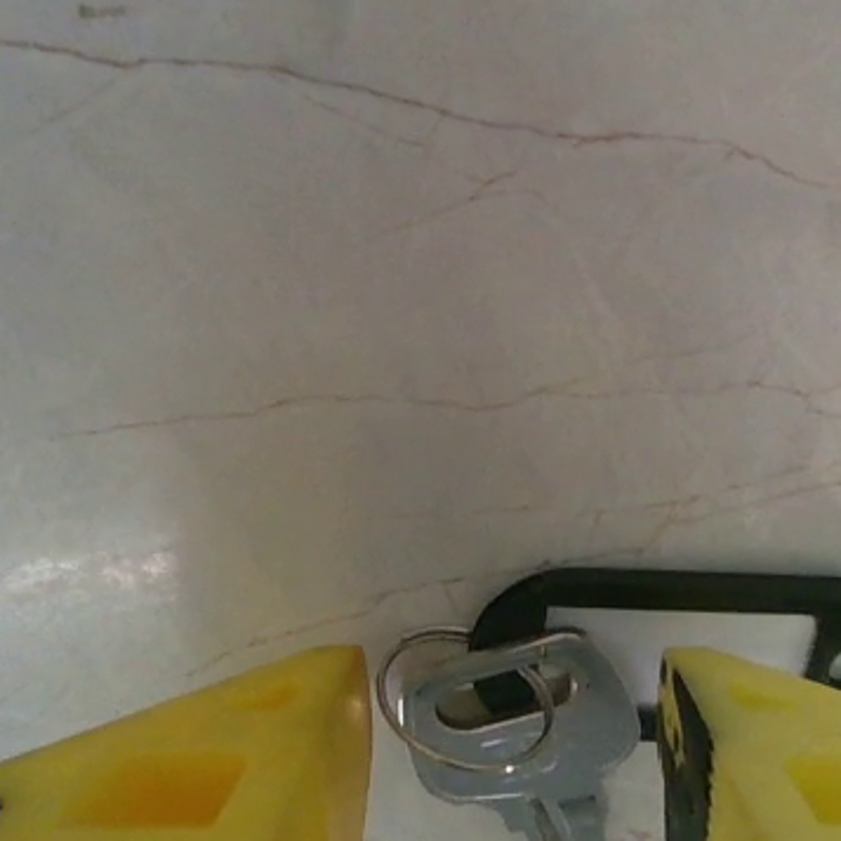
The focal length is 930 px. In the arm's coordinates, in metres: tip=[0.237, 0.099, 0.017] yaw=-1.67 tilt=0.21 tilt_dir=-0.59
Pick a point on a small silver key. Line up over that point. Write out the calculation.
Small silver key: at (545, 792)
Spot straight below the gripper: (509, 662)
Offset right in the picture: about 0.004 m
Offset up in the picture: about -0.018 m
Picture right, in the arm's axes = (cos(yaw), sin(yaw)) = (cos(-1.67), sin(-1.67)) = (-0.099, -0.995)
Picture up, in the arm's axes = (-sin(yaw), cos(yaw)) = (0.995, -0.099)
Move = offset right * picture right + offset up * picture up = 0.004 * (-0.099, -0.995) + (-0.018) * (0.995, -0.099) = (-0.018, -0.002) m
Target = tip + move = (0.237, 0.099) + (-0.018, -0.002) = (0.219, 0.097) m
Length of the move = sqrt((-0.018)^2 + (-0.002)^2) = 0.018 m
Already lined up (within 0.02 m)? 0.018 < 0.02, so yes
